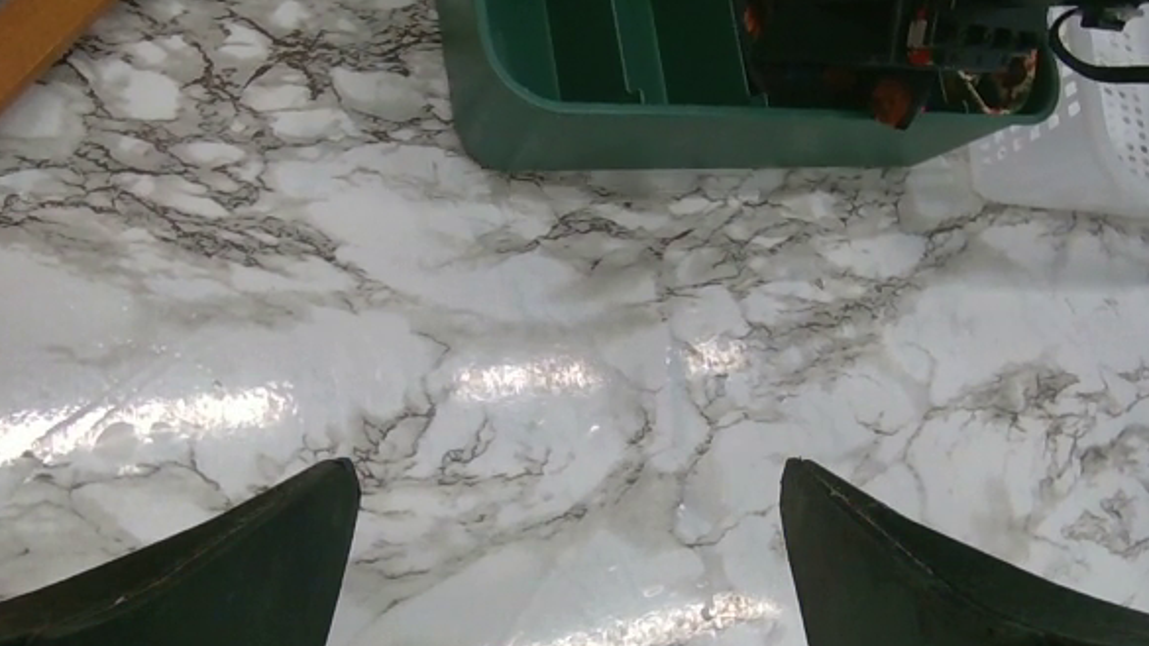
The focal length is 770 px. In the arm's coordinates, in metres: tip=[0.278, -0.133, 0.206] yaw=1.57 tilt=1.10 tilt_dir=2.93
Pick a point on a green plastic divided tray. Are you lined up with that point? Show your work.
Green plastic divided tray: pixel (584, 10)
Spot straight below the gripper: (408, 504)
Error right in the image ≈ 0.060 m
Error up in the image ≈ 0.215 m
Image right, in the arm's axes = (cos(yaw), sin(yaw)) = (cos(1.57), sin(1.57)) = (0.001, 1.000)
Image up, in the arm's axes = (-sin(yaw), cos(yaw)) = (-1.000, 0.001)
Move = error right × image right + error up × image up = 0.060 × (0.001, 1.000) + 0.215 × (-1.000, 0.001) = (-0.215, 0.060) m
New position = tip + move = (0.278, -0.133) + (-0.215, 0.060) = (0.063, -0.073) m
Length of the move = √((-0.215)² + 0.060²) = 0.223 m
Lined up (within 0.02 m)? 0.223 ≥ 0.02, so no
